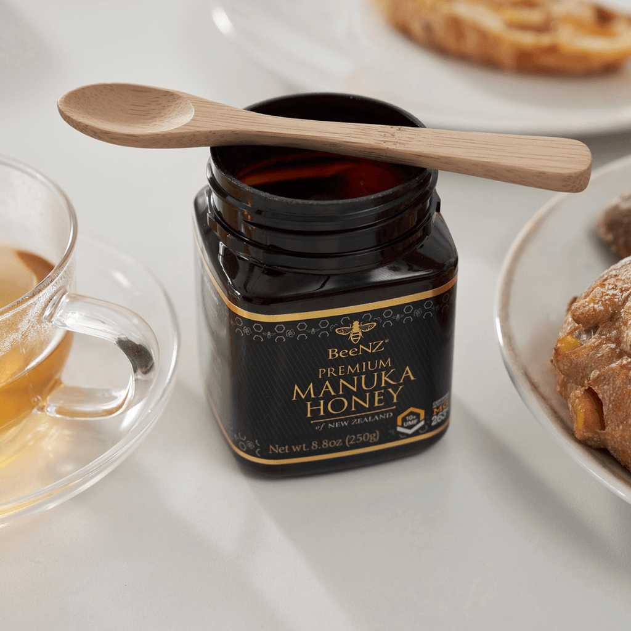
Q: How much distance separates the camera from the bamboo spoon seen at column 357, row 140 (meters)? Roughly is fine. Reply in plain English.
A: The distance from the camera to the bamboo spoon seen at column 357, row 140 is 0.29 meters.
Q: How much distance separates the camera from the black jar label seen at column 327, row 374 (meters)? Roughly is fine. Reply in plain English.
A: The distance from the camera to the black jar label seen at column 327, row 374 is 0.31 meters.
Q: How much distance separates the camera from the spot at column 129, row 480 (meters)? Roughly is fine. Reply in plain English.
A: The distance from the camera to the spot at column 129, row 480 is 0.33 meters.
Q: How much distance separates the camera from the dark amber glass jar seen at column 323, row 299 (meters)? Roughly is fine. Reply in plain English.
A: The distance from the camera to the dark amber glass jar seen at column 323, row 299 is 0.29 meters.
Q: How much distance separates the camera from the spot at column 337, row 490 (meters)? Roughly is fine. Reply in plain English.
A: The distance from the camera to the spot at column 337, row 490 is 0.33 meters.
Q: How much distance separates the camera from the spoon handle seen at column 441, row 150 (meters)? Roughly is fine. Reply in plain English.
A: The distance from the camera to the spoon handle seen at column 441, row 150 is 0.29 meters.
